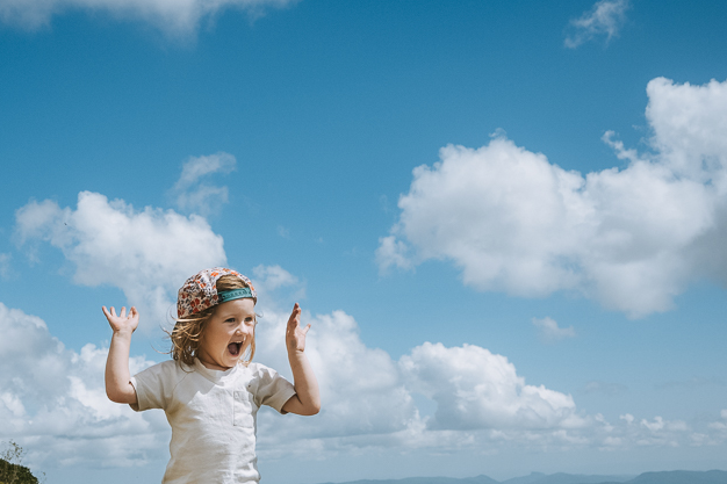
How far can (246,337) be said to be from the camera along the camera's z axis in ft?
11.9

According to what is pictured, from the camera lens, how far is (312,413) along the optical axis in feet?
11.7

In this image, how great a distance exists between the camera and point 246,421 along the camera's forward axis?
345 cm

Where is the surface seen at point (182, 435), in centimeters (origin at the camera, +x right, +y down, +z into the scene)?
(-95, 102, 328)

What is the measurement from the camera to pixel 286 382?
3.69 m

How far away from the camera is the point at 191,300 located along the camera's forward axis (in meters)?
3.58

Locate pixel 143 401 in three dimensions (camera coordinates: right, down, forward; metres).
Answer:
(-1.16, 0.84, 3.30)

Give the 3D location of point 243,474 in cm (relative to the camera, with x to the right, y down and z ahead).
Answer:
(-63, 122, 329)

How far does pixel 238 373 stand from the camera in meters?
3.60

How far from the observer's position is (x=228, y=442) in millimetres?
3279

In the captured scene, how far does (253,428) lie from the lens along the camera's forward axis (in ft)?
11.5

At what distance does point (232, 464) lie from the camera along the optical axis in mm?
3247
